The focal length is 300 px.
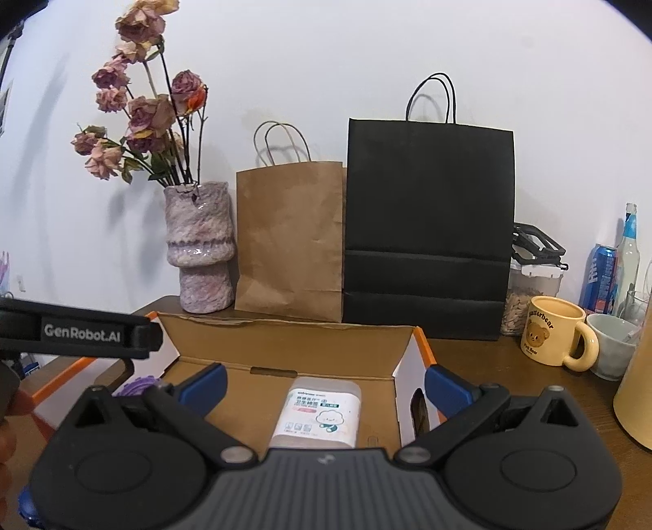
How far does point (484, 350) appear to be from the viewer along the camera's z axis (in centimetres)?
41.2

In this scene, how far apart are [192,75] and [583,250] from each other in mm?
797

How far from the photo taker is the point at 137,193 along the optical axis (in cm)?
63.4

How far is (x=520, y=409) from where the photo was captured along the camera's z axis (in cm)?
7.5

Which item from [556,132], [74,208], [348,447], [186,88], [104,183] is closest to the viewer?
[348,447]

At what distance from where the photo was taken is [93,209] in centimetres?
68.2

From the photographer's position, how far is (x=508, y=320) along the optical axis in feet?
1.454

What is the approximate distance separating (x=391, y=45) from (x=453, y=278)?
458 mm

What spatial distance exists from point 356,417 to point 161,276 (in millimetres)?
653

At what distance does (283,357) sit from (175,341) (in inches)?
6.06

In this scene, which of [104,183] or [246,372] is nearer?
[246,372]

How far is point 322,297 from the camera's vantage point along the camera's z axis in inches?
20.42

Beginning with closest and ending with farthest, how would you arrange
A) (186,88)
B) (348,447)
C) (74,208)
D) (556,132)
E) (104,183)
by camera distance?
1. (348,447)
2. (186,88)
3. (556,132)
4. (104,183)
5. (74,208)

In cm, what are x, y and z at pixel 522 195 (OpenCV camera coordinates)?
(37.1, -19.0, 47.0)

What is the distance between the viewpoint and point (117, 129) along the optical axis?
0.587 meters

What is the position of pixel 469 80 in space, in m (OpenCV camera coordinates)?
(0.267, -0.405, 0.419)

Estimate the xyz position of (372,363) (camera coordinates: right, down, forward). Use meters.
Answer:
(0.052, 0.081, 0.346)

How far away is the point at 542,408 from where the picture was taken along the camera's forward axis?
0.066m

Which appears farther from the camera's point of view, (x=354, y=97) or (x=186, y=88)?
(x=354, y=97)

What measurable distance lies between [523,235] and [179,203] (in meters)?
0.579

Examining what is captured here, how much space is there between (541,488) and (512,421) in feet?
0.140

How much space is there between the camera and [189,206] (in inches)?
18.75

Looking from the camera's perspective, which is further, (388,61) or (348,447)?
(388,61)
